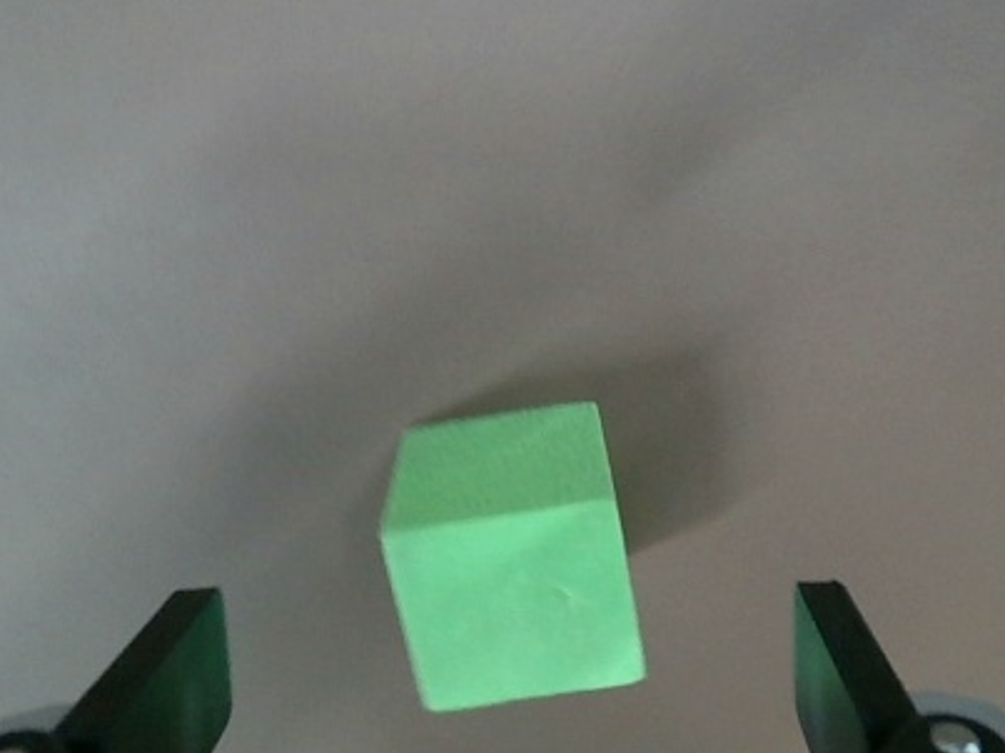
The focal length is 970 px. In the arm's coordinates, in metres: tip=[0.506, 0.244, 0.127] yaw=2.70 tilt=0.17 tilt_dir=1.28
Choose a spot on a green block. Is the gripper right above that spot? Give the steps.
Green block: pixel (514, 554)
Spot straight below the gripper: (524, 333)
Gap right in the image ≈ -0.002 m
Gap up in the image ≈ -0.029 m
Image right, in the arm's axes = (cos(yaw), sin(yaw)) = (cos(2.70), sin(2.70)) = (-0.904, 0.427)
Image up, in the arm's axes = (-sin(yaw), cos(yaw)) = (-0.427, -0.904)
Move = gap right * image right + gap up * image up = -0.002 * (-0.904, 0.427) + (-0.029) * (-0.427, -0.904) = (0.014, 0.025) m
New position = tip + move = (0.506, 0.244) + (0.014, 0.025) = (0.520, 0.269) m
Length of the move = sqrt(0.014^2 + 0.025^2) = 0.029 m
Lined up (within 0.02 m)? 0.029 >= 0.02, so no
